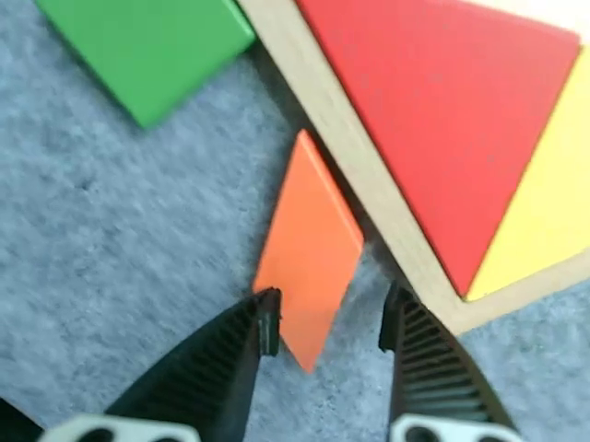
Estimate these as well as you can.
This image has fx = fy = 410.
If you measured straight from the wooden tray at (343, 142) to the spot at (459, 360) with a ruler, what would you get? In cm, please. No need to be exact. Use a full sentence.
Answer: A string stretched from the wooden tray at (343, 142) to the spot at (459, 360) would measure 6 centimetres.
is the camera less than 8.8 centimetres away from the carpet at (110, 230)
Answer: no
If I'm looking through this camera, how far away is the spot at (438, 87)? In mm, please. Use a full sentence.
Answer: The spot at (438, 87) appears at a camera distance of 94 millimetres.
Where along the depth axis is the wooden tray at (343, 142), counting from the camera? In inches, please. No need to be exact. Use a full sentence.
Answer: The distance from the camera to the wooden tray at (343, 142) is 4 inches.
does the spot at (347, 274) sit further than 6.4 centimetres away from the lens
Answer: yes
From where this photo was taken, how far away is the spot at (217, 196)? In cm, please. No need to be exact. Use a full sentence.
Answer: In this image, the depth of the spot at (217, 196) is roughly 11 centimetres.
